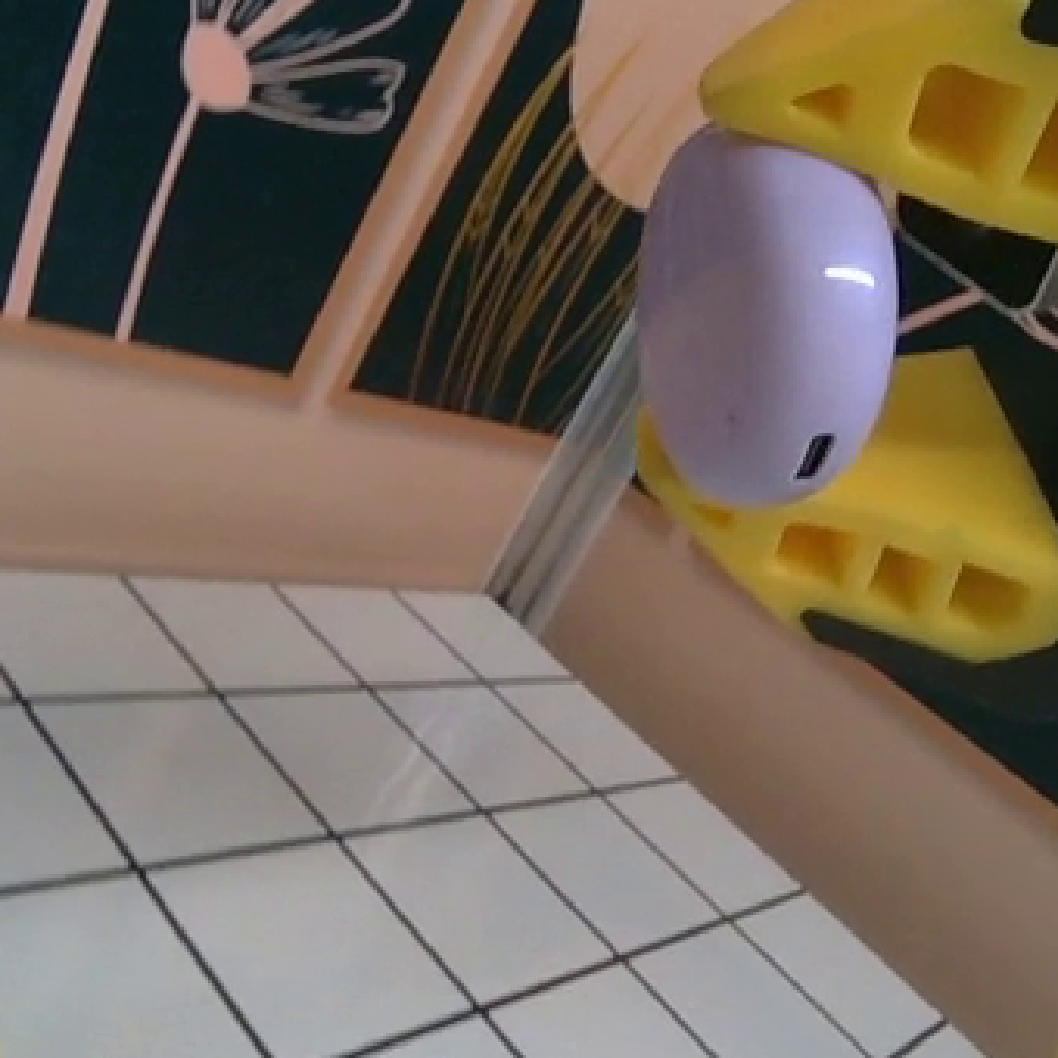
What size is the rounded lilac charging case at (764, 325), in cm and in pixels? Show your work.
Actual size ≈ 4.3 cm
Endpoints: (744, 509), (784, 147)
Apparent size = sqrt((784 - 744)^2 + (509 - 147)^2) = 364 px
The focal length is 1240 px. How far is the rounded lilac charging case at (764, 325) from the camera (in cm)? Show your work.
Depth = focal length * actual size / apparent size = 1240 * 4.3 / 364 = 14.6 cm
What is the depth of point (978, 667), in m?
0.18
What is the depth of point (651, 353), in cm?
16.3
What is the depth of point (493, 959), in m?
0.51
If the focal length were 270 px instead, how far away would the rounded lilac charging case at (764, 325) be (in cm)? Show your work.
Depth = focal length * actual size / apparent size = 270 * 4.3 / 364 = 3.2 cm
